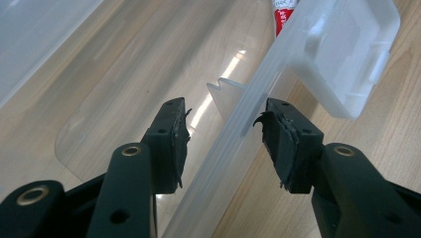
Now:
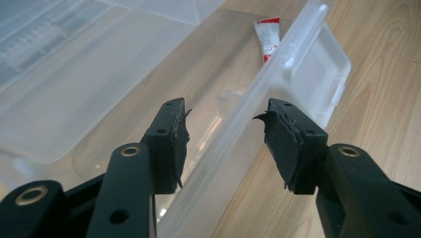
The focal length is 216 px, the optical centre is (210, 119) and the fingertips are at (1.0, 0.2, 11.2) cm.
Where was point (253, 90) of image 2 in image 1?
[259, 79]
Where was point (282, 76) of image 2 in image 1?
[304, 48]
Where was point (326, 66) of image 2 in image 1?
[362, 25]
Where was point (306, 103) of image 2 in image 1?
[331, 81]
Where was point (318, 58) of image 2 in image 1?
[353, 13]
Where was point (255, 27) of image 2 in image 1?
out of view
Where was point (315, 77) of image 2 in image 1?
[347, 43]
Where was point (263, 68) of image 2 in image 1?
[277, 39]
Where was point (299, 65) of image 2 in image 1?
[330, 30]
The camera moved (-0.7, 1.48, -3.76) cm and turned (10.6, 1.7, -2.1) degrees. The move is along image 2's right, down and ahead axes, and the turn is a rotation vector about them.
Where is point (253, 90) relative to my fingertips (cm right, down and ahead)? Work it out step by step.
Match in image 1: (259, 79)
Lens distortion: small
With the camera's turn undone = (259, 79) rotated by (-10.6, -1.7, 2.1) degrees = (252, 121)
Parallax in y = 121 - 90 = 31 px
Pixels from centre = 121 - 119 = 2 px
Depth = (focal length * move down - pixels from centre * move ahead) / parallax = (216 * 1.48 - 2 * (-3.76)) / 31 = (319.68 - (-7.52)) / 31 = 327.2 / 31 = 10.6 cm
Right of the camera = (x - centre x) * depth / focal length = (253 - 210) * 10.6 / 216 = 2.1 cm
Down from the camera = (y - centre y) * depth / focal length = (90 - 119) * 10.6 / 216 = -1.4 cm
Offset = (right, down, depth) - fingertips = (2.1, -1.4, 10.6) - (1.0, 0.2, 11.2) = (1.1, -1.6, -0.6) cm
If I closed now, would that point be between the fingertips? maybe
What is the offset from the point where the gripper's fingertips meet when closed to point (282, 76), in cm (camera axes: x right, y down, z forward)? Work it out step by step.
Match in image 1: (304, 48)
Lens distortion: small
With the camera's turn undone = (304, 48) rotated by (-10.6, -1.7, 2.1) degrees = (295, 94)
Parallax in y = 94 - 76 = 18 px
Pixels from centre = 94 - 119 = -25 px
Depth = (focal length * move down - pixels from centre * move ahead) / parallax = (216 * 1.48 - (-25) * (-3.76)) / 18 = (319.68 - 94) / 18 = 225.68 / 18 = 12.5 cm
Right of the camera = (x - centre x) * depth / focal length = (282 - 210) * 12.5 / 216 = 4.2 cm
Down from the camera = (y - centre y) * depth / focal length = (76 - 119) * 12.5 / 216 = -2.5 cm
Offset = (right, down, depth) - fingertips = (4.2, -2.5, 12.5) - (1.0, 0.2, 11.2) = (3.2, -2.7, 1.3) cm
If I closed now, would that point be between the fingertips? no
